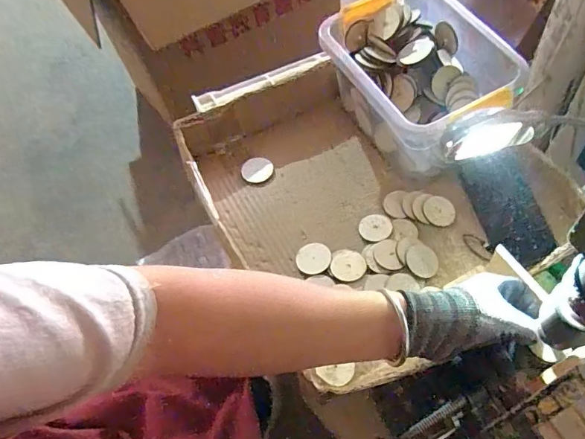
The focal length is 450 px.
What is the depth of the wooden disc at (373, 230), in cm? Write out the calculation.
Edges: (357, 228), (393, 228)
Physical size ~ 4.6 cm
Apparent size = 393 - 357 = 36 px
Distance from the camera = focal length * physical size / apparent size = 450 * 4.6 / 36 = 57.5 cm
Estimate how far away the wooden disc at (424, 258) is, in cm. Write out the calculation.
Edges: (421, 242), (421, 279)
Physical size ~ 4.6 cm
Apparent size = 279 - 242 = 37 px
Distance from the camera = focal length * physical size / apparent size = 450 * 4.6 / 37 = 55.9 cm
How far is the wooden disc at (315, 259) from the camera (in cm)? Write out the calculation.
Edges: (295, 259), (331, 259)
Physical size ~ 4.5 cm
Apparent size = 331 - 295 = 36 px
Distance from the camera = focal length * physical size / apparent size = 450 * 4.5 / 36 = 56.2 cm
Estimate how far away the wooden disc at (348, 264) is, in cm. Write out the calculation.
Edges: (329, 267), (367, 267)
Physical size ~ 4.6 cm
Apparent size = 367 - 329 = 38 px
Distance from the camera = focal length * physical size / apparent size = 450 * 4.6 / 38 = 54.5 cm
